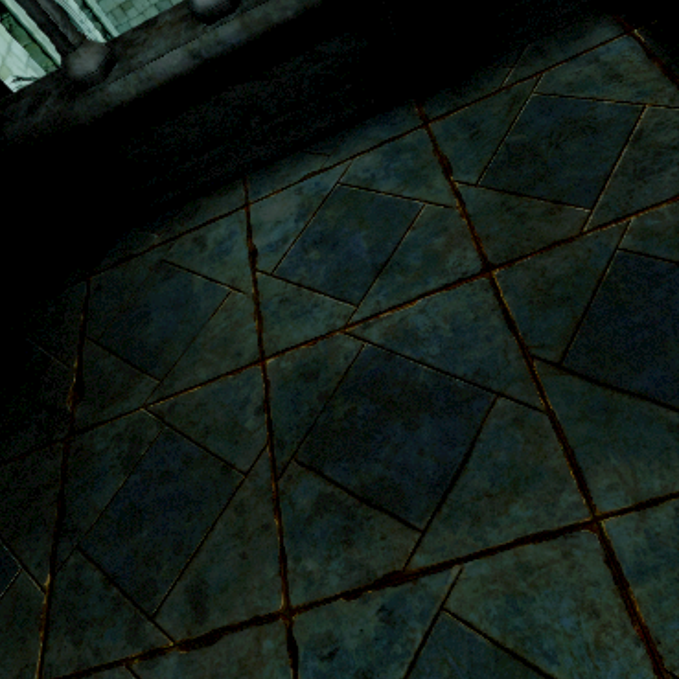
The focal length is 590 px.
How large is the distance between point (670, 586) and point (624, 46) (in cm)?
312

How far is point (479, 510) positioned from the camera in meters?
2.51

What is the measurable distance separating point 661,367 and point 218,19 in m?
3.26

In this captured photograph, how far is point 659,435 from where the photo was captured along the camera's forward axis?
7.75ft

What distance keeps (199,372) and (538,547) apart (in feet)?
7.06

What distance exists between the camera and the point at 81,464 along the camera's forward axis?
141 inches

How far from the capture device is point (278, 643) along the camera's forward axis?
2.57 m

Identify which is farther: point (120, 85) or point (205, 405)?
point (120, 85)

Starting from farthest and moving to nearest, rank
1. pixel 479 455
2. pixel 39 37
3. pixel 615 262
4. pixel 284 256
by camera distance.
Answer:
pixel 39 37
pixel 284 256
pixel 615 262
pixel 479 455

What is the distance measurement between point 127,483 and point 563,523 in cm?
233

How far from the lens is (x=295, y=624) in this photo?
2.58 m

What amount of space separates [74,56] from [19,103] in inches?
29.5

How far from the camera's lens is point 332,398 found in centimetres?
310

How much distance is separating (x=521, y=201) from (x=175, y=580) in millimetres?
2695

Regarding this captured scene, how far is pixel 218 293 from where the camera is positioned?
12.7 ft

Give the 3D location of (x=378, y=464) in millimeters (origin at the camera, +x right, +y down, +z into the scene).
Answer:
(187, 595, 2804)

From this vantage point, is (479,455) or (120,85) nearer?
(479,455)

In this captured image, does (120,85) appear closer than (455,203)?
No

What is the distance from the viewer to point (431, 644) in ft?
7.61

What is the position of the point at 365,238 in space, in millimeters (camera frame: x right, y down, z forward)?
(162, -622, 3603)

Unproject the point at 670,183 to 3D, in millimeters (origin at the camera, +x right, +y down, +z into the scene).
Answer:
(1696, -801, 2940)

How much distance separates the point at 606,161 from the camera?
3172mm

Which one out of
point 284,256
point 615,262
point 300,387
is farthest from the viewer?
point 284,256
